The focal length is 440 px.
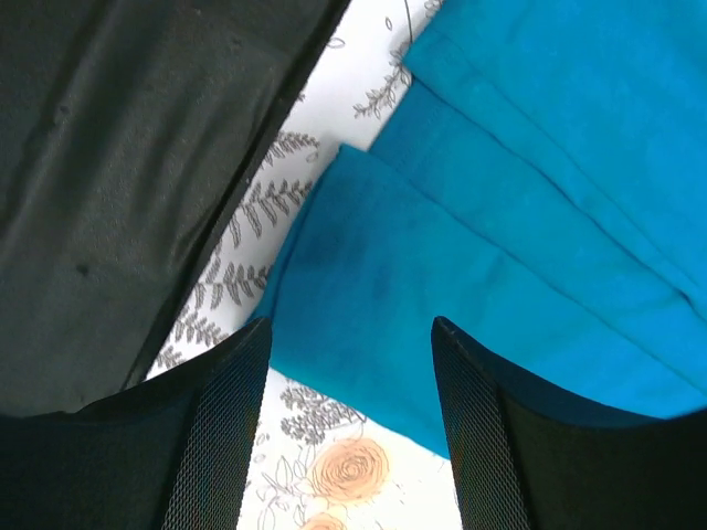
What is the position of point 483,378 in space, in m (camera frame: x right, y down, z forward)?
(0.027, 0.023, 0.091)

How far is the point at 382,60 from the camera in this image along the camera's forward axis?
0.545ft

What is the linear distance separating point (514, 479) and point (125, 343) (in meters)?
0.159

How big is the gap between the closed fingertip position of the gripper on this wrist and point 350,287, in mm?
35

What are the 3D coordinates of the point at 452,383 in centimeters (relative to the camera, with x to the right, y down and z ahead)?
(2.6, 3.0, 11.6)

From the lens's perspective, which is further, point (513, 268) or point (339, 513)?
point (339, 513)

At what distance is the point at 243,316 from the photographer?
183 mm

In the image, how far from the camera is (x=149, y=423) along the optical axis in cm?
6.2

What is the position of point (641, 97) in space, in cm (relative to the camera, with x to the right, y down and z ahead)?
(12.6, -7.5, 18.8)

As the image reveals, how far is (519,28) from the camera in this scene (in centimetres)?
16.8

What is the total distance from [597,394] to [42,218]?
268 millimetres

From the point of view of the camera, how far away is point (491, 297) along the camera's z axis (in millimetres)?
199

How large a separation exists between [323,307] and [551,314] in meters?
0.113

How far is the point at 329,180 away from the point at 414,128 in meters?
0.041

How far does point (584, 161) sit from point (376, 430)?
0.158m

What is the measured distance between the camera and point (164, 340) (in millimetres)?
179

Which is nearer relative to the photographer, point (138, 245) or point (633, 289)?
point (138, 245)

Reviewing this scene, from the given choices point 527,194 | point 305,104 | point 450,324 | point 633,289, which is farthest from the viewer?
point 633,289

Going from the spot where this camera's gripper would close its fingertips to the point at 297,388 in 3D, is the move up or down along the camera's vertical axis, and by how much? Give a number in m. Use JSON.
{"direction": "down", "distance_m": 0.035}

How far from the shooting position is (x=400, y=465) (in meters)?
0.220

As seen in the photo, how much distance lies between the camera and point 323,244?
0.173 metres

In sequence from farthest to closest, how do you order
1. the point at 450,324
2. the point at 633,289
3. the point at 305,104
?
the point at 633,289 → the point at 305,104 → the point at 450,324

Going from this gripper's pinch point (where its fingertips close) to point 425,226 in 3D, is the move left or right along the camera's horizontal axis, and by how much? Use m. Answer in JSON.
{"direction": "right", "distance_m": 0.031}

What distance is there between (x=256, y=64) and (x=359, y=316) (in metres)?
0.107

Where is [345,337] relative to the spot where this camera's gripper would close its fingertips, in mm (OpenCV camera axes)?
(-2, 10, 39)

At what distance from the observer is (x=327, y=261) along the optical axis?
17.5 cm

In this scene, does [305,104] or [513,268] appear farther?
[513,268]
